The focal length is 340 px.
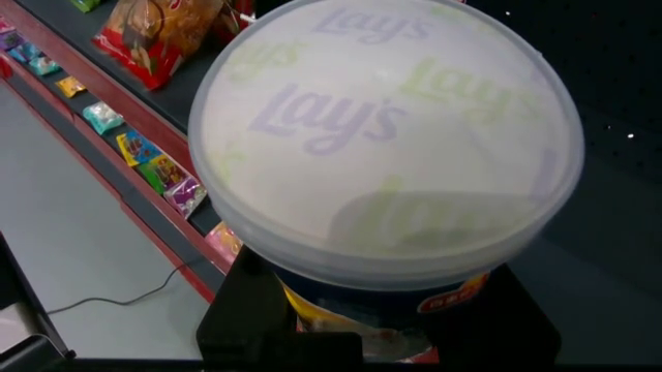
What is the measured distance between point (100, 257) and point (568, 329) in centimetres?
144.4

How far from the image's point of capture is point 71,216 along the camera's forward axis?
1.354m

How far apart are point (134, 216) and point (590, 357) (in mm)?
1386

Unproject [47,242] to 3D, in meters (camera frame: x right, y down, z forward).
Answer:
(-1.074, 0.207, 1.301)

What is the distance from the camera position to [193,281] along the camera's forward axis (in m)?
1.133

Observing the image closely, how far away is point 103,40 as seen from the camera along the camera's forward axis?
1.633ft

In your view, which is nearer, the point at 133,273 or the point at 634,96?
the point at 634,96

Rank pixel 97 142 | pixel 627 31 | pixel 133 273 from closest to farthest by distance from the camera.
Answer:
pixel 627 31 < pixel 97 142 < pixel 133 273

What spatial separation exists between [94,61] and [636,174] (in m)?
0.697

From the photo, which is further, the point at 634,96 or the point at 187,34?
the point at 187,34

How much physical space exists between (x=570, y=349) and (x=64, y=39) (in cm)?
73.5

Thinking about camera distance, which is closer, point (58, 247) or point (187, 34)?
point (187, 34)

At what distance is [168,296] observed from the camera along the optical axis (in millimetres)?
1189

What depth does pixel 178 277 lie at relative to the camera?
1.219m

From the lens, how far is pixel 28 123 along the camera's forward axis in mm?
1605

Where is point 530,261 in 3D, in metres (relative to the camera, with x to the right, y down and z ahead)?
(0.179, 0.066, 0.304)

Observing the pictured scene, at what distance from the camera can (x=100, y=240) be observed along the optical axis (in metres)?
1.301

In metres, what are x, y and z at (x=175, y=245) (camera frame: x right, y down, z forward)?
(-0.531, 0.199, 1.180)

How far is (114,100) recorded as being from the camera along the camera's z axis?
0.465 metres

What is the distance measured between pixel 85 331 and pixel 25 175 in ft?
2.567

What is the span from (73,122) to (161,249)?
0.497 metres

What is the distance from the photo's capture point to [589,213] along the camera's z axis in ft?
1.118

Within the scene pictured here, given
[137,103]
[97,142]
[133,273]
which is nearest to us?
[137,103]
